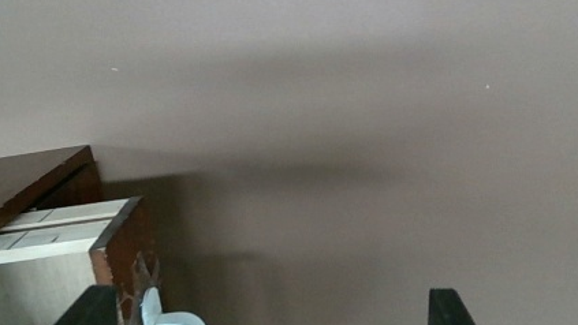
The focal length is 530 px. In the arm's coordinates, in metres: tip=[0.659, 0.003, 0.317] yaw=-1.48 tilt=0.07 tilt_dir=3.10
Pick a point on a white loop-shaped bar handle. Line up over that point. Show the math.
White loop-shaped bar handle: pixel (159, 324)
Going straight down, the gripper lands at: (295, 74)
Gap right in the picture ≈ -0.088 m
Gap up in the picture ≈ -0.136 m
Picture right, in the arm's axes = (cos(yaw), sin(yaw)) = (cos(-1.48), sin(-1.48)) = (0.091, -0.996)
Picture up, in the arm's axes = (-sin(yaw), cos(yaw)) = (0.996, 0.091)
Move = gap right * picture right + gap up * picture up = -0.088 * (0.091, -0.996) + (-0.136) * (0.996, 0.091) = (-0.143, 0.075) m
Target = tip + move = (0.659, 0.003) + (-0.143, 0.075) = (0.516, 0.078) m
Distance to move = sqrt((-0.143)^2 + 0.075^2) = 0.161 m
Lined up to begin with (within 0.02 m)? 0.161 >= 0.02, so no
